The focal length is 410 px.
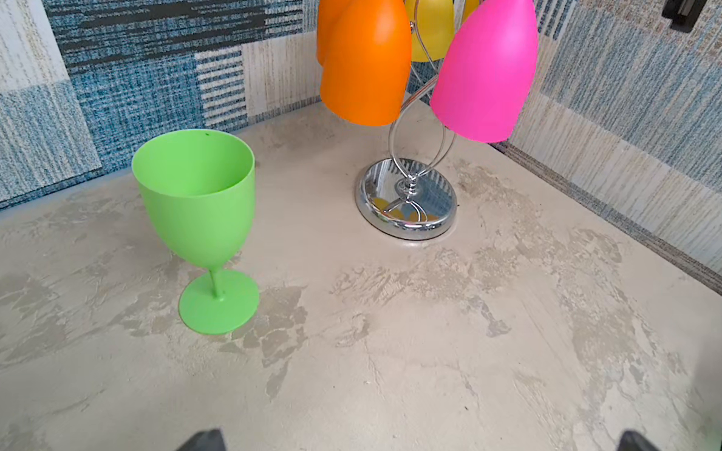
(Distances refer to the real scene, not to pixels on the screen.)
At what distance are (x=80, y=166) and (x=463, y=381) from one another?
0.520 metres

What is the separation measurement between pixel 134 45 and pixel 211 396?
39.4 centimetres

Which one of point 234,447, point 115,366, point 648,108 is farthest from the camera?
point 648,108

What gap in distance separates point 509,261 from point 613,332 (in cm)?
15.4

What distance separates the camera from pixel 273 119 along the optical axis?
2.286 feet

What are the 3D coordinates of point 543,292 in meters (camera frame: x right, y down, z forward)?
(0.241, 0.082, 0.507)

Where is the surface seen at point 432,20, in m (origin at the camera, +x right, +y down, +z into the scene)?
(0.089, -0.235, 0.489)

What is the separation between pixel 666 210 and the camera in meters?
0.606

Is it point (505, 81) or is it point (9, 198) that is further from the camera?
point (9, 198)

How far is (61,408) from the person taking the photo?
1.210ft

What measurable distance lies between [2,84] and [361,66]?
37.4 centimetres

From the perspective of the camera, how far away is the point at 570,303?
1.641ft

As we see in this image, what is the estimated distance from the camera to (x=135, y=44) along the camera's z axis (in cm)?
52.9

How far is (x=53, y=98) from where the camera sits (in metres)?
0.505

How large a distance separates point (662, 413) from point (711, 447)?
5.4 centimetres

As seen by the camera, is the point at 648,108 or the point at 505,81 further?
the point at 648,108

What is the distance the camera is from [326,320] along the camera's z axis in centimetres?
44.8

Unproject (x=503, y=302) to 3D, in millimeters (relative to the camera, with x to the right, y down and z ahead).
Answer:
(179, 90, 490)

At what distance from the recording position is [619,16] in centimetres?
55.0

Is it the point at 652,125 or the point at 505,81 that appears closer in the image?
the point at 505,81

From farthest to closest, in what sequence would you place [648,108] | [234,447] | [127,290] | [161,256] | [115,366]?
1. [648,108]
2. [161,256]
3. [127,290]
4. [115,366]
5. [234,447]

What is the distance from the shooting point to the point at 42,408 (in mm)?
368

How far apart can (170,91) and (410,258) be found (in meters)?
0.383
